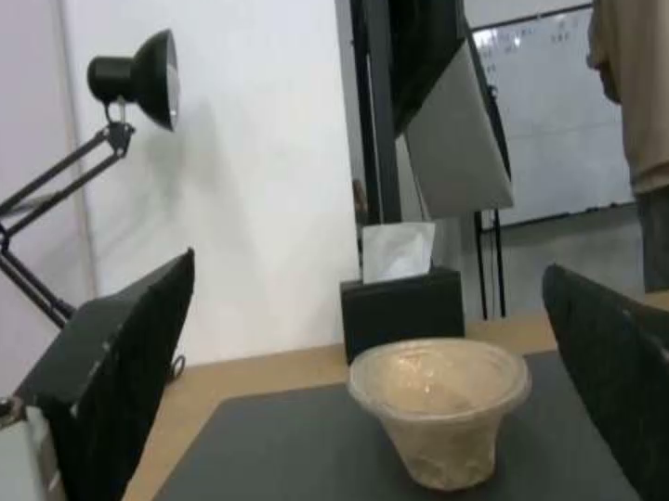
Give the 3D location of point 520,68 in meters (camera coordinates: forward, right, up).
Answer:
(2.810, 1.145, 0.838)

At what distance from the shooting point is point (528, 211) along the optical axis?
9.477ft

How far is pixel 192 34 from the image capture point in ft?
2.930

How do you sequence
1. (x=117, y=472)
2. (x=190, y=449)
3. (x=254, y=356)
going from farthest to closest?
(x=254, y=356) > (x=190, y=449) > (x=117, y=472)

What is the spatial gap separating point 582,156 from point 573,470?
113.54 inches

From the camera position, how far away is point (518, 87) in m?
2.819

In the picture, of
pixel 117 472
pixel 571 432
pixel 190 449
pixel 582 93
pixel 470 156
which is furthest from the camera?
pixel 582 93

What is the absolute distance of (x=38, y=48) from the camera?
34.26 inches

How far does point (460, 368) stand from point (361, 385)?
112 millimetres

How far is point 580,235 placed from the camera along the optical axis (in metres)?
3.080

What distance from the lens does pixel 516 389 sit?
1.068 feet

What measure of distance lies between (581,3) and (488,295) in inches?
57.99

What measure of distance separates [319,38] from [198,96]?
0.251m

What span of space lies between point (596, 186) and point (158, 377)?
3.234m

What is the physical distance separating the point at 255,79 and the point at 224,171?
0.147 meters

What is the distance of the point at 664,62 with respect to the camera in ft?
3.617

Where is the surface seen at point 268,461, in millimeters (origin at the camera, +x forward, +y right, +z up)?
(460, -69, -165)

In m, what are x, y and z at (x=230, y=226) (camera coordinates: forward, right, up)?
(0.902, -0.205, 0.035)

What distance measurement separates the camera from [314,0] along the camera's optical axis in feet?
2.888

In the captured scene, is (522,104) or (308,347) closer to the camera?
(308,347)

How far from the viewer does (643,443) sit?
0.089 m

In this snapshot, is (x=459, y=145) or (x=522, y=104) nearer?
(x=459, y=145)

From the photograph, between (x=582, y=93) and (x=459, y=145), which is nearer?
(x=459, y=145)
